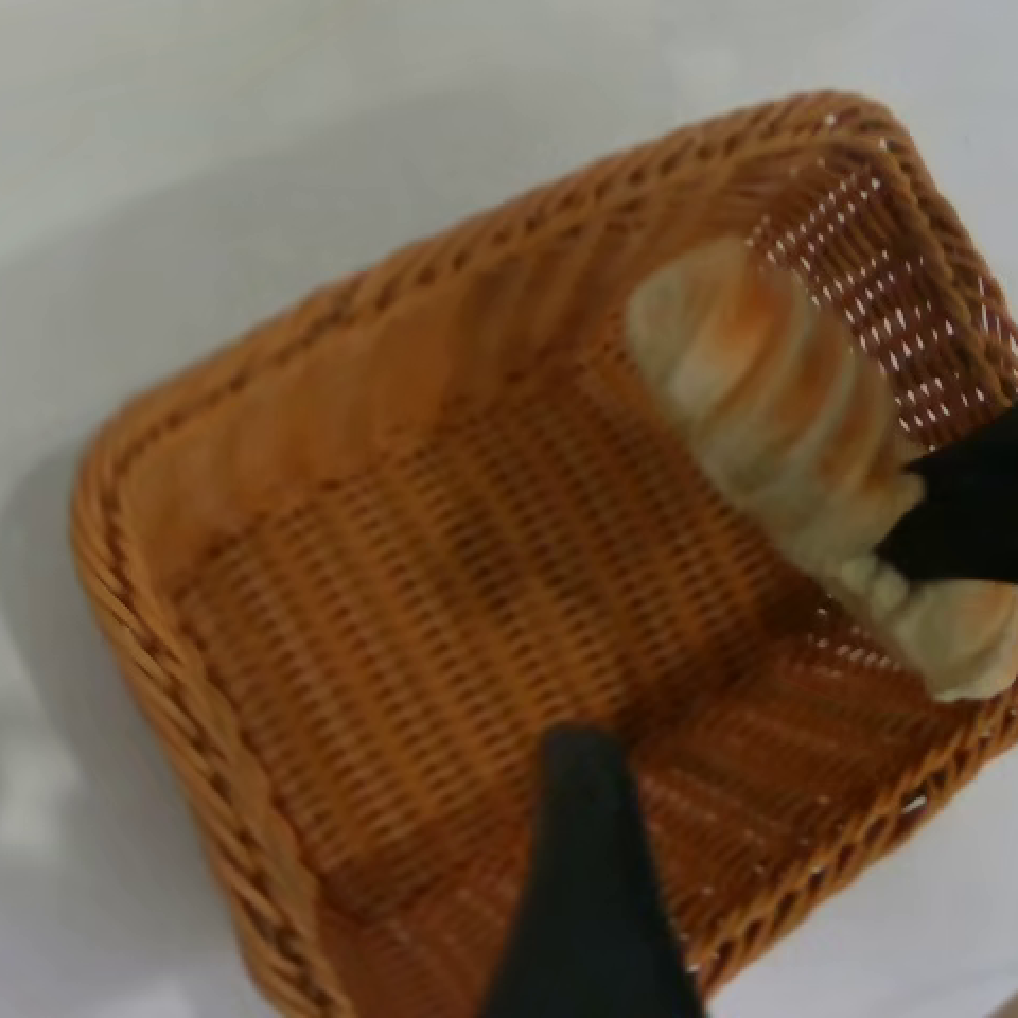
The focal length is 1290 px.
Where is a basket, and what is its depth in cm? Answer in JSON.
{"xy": [406, 535], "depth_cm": 41.0}
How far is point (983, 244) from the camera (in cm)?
53.2
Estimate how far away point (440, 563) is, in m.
0.41
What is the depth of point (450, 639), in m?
0.41
